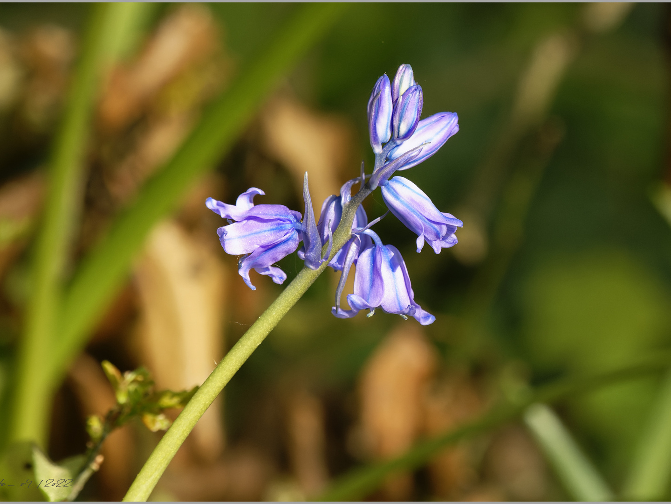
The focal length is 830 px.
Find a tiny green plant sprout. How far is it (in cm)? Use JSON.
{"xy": [100, 426], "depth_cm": 16.4}
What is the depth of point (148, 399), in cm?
16.2
